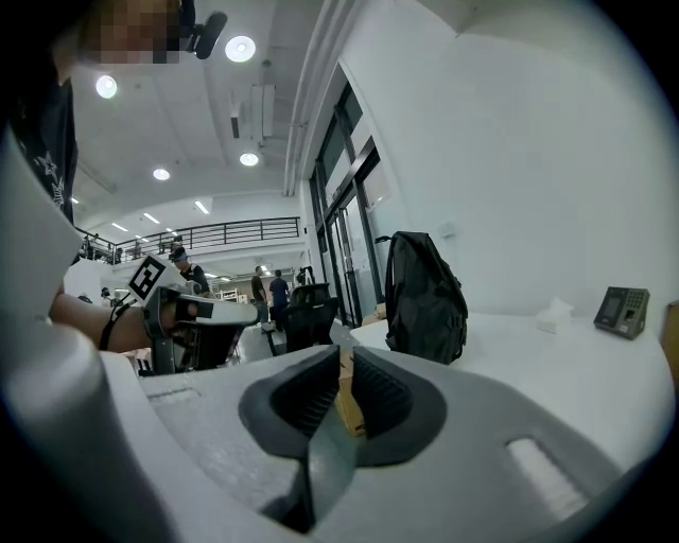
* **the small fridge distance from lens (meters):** not in view
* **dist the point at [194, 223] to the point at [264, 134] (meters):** 4.00
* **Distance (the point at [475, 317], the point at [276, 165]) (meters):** 6.56
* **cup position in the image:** no cup in view
